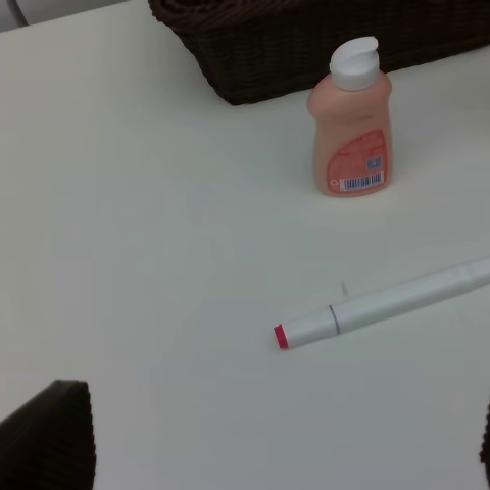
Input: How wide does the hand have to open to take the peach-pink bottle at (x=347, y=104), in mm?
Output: I'd put it at 48 mm.
